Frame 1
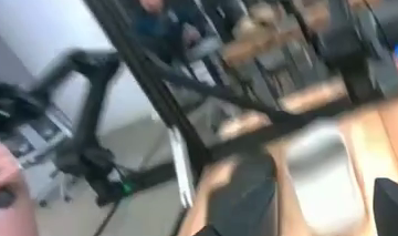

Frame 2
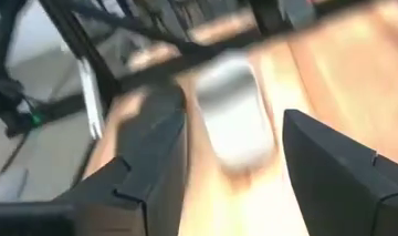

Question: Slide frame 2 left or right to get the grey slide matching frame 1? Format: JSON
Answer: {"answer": "right"}

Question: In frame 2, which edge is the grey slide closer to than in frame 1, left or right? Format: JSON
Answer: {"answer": "left"}

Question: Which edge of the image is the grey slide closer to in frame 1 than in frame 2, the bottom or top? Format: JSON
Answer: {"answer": "bottom"}

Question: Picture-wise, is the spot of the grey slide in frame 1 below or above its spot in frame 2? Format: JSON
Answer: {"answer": "below"}

